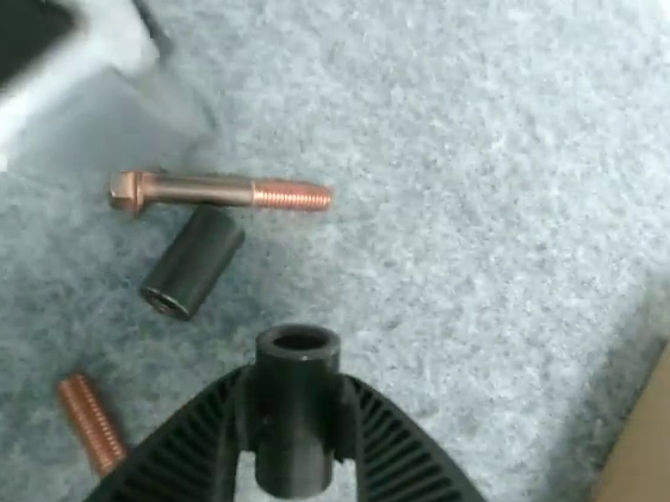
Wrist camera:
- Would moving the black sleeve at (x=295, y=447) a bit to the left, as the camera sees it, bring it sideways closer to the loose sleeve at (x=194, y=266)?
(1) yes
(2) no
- (1)
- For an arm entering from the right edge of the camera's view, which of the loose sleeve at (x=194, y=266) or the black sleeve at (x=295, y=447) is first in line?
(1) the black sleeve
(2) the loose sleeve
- (1)
